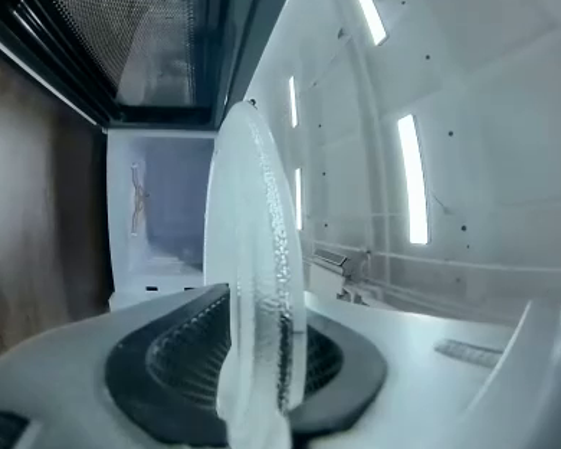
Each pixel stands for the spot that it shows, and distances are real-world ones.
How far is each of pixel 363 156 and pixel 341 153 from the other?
59.3 centimetres

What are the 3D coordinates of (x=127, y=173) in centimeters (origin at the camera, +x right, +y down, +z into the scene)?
(-29.2, -9.0, 34.0)

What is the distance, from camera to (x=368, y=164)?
10.939ft

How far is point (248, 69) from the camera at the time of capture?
0.166m

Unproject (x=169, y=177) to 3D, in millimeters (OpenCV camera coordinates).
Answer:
(-219, -88, 383)

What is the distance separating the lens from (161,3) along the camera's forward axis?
0.092 meters

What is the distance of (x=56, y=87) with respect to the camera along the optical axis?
13.8cm

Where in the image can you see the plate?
(255, 248)

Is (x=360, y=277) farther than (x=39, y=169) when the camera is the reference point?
Yes

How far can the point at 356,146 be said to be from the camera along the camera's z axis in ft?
11.694

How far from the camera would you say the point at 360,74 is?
123.61 inches

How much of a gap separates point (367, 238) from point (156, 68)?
3655 mm

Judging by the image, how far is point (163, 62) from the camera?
0.166m

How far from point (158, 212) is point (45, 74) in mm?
315

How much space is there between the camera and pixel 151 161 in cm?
35.7

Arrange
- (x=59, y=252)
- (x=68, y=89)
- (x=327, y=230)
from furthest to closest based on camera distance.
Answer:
(x=327, y=230), (x=59, y=252), (x=68, y=89)

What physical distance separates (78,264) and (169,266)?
0.180 metres

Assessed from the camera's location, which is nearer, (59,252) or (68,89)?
(68,89)
